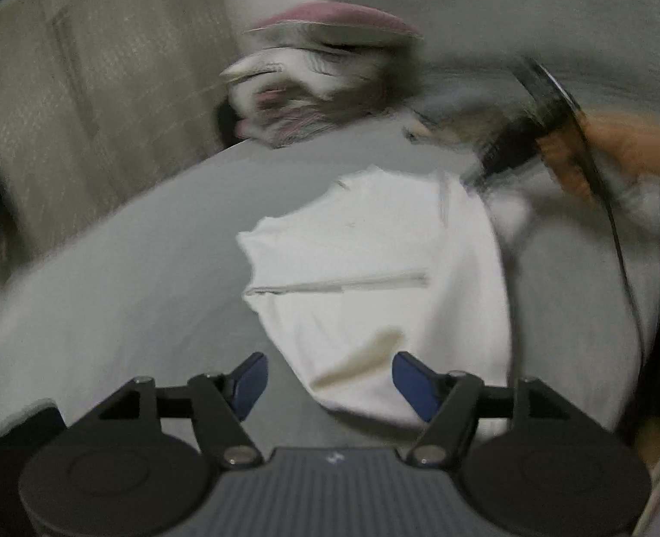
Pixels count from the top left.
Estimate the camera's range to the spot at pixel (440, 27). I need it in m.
Roughly 0.775 metres from the viewpoint.
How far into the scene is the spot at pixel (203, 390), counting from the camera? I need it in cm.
Roughly 8.7 centimetres.
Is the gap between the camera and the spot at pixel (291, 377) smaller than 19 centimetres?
No
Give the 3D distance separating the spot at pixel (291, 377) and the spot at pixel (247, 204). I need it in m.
Roughly 0.463 metres.
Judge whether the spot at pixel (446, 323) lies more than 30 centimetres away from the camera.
No
